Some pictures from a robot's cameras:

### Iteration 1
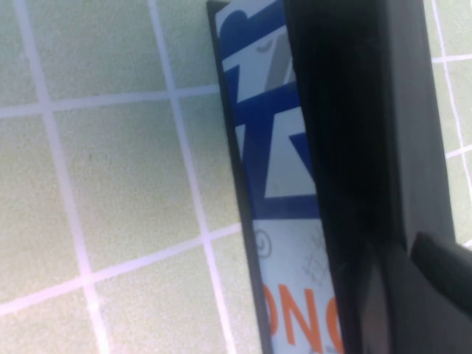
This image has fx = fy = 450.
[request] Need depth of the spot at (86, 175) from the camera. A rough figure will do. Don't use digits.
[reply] five inches
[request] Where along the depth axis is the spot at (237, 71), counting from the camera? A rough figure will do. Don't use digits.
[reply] six inches
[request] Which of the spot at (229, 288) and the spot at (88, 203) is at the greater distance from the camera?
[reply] the spot at (229, 288)
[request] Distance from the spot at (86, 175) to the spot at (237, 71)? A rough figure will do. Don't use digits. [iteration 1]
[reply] two inches

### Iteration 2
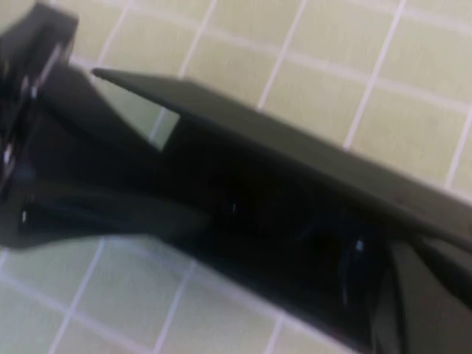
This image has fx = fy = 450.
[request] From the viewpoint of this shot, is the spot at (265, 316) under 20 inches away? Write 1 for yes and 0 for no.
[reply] 1
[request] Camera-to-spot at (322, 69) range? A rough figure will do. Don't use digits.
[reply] nine inches
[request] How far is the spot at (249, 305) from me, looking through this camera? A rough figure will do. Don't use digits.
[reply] eight inches
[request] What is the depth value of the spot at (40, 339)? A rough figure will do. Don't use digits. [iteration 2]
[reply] nine inches
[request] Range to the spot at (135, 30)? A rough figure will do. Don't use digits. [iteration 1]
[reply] five inches
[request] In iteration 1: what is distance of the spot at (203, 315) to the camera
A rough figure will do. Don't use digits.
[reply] six inches
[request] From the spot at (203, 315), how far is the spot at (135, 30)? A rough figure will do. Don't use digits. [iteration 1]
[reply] four inches
